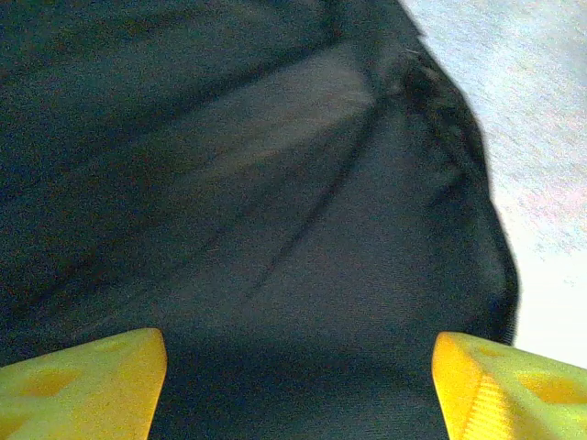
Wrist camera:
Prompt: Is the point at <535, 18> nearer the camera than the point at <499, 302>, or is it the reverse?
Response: point at <499, 302>

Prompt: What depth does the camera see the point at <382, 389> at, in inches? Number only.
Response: 7.8

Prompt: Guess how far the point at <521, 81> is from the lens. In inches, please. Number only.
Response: 16.3

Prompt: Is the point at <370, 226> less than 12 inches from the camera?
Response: Yes.

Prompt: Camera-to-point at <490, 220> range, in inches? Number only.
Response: 9.7

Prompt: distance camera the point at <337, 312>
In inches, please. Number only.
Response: 8.0

